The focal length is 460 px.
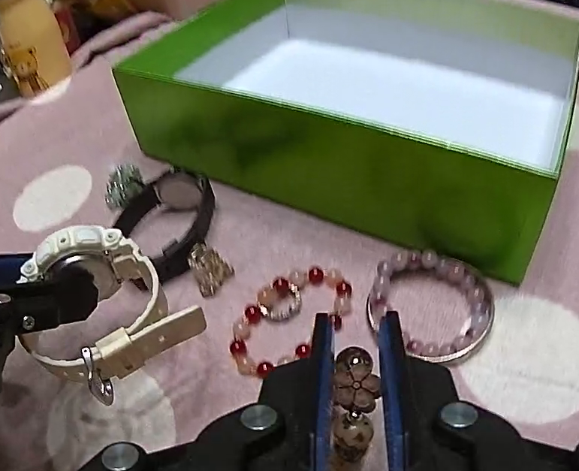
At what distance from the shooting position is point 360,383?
115 millimetres

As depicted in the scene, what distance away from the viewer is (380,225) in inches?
9.46

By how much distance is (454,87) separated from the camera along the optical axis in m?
0.34

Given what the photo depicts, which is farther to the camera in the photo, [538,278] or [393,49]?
[393,49]

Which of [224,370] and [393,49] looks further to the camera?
[393,49]

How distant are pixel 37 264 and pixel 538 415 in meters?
0.22

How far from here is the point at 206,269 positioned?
23.8 cm

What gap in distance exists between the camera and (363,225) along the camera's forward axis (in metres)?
0.25

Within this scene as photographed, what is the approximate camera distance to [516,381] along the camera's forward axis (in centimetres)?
18.2

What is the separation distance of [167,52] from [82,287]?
0.692ft

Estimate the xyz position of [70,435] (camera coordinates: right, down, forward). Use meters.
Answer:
(-0.110, 0.097, 0.193)

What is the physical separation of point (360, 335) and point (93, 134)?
28.7 centimetres

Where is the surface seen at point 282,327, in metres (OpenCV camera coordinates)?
(-0.004, 0.044, 0.222)

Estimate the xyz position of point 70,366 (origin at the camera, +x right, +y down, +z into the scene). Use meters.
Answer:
(-0.091, 0.053, 0.168)

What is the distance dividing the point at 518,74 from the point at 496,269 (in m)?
0.20

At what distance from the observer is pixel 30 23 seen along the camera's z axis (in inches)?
15.53

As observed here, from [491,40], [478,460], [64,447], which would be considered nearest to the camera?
[478,460]

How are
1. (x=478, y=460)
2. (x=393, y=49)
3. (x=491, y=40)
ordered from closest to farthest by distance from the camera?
(x=478, y=460) < (x=491, y=40) < (x=393, y=49)

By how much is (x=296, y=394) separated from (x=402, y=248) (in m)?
0.17

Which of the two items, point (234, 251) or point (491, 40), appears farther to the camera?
point (491, 40)

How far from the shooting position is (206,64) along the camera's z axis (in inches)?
14.04

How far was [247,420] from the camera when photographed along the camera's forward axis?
0.08 metres

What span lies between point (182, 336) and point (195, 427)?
1.86 inches
